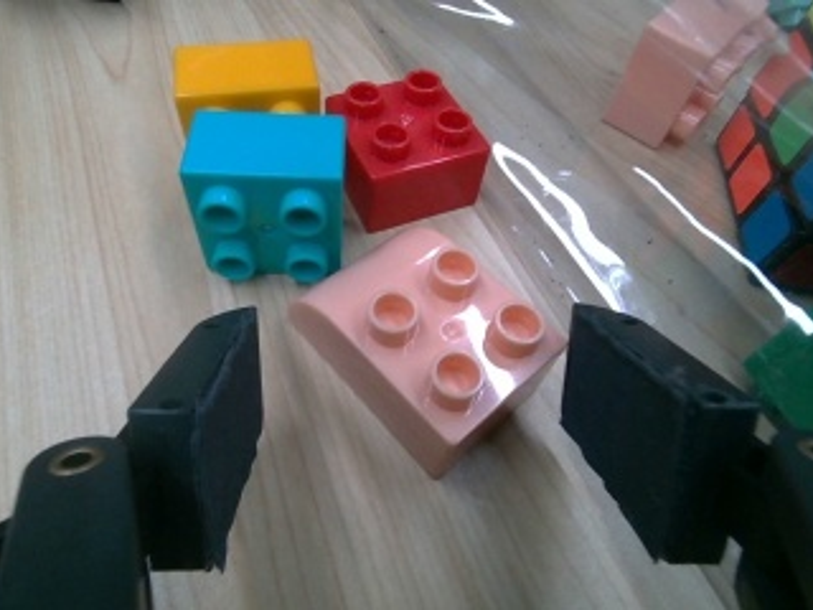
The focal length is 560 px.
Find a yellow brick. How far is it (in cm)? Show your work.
Location: (245, 80)
Opposite edges: (173, 90), (316, 67)
Apparent span = √((316 - 173)² + (90 - 67)²) = 145 px
Real span ≈ 3.1 cm
Depth = focal length · real span / apparent span = 560 · 3.1 / 145 = 12.0 cm
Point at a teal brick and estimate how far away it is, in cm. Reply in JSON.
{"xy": [262, 191], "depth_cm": 10.8}
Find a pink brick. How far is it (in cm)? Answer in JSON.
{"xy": [428, 364], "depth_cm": 9.7}
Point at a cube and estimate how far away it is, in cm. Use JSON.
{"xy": [809, 163], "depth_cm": 12.1}
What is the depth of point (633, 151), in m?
0.160
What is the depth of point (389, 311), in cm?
9.5
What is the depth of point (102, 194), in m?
0.142
